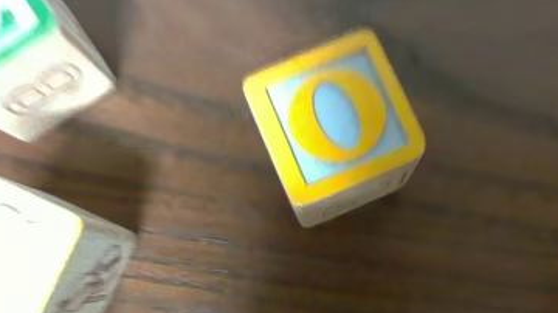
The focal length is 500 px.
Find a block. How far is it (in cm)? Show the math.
Position in the image: (338, 126)
Edges: (271, 155), (404, 96)
Size in the image = √((404 − 271)² + (155 − 96)²) = 145 px
True size ≈ 2.9 cm
Distance from the camera = focal length × true size / size in the image = 500 × 2.9 / 145 = 10.0 cm
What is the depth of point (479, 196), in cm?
12.8
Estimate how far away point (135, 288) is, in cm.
12.7
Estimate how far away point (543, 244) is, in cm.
12.6
